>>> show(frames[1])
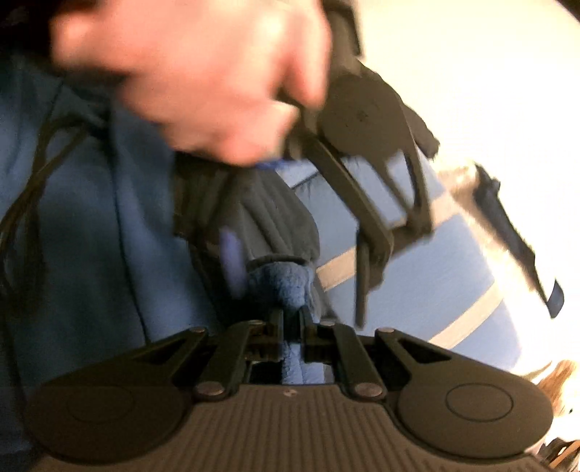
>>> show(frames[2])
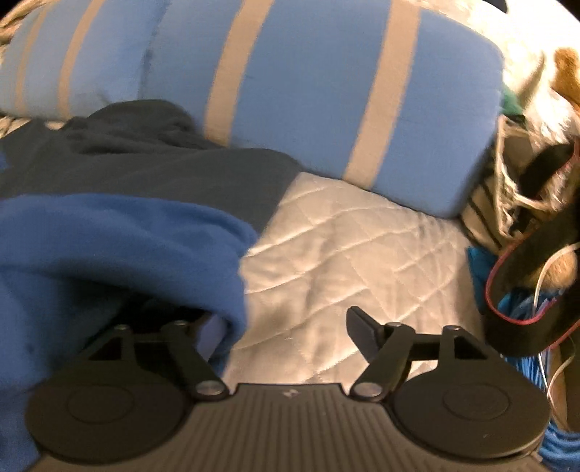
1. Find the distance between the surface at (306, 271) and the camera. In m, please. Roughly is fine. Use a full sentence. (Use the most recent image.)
The estimated depth of the surface at (306, 271) from the camera is 0.25 m.
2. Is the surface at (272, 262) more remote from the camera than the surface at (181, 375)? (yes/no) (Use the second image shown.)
yes
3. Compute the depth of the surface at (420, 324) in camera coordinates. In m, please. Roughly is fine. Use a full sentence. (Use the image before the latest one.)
The camera is separated from the surface at (420, 324) by 0.43 m.
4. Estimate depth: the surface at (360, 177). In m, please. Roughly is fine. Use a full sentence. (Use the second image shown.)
The camera is separated from the surface at (360, 177) by 0.37 m.
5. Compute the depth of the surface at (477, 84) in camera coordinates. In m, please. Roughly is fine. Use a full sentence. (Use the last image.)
The picture puts the surface at (477, 84) at a depth of 0.26 m.
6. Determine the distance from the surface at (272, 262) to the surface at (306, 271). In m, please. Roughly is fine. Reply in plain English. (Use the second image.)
Straight-line distance, the surface at (272, 262) to the surface at (306, 271): 0.03 m.
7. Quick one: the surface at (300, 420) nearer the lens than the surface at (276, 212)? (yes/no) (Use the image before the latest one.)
yes
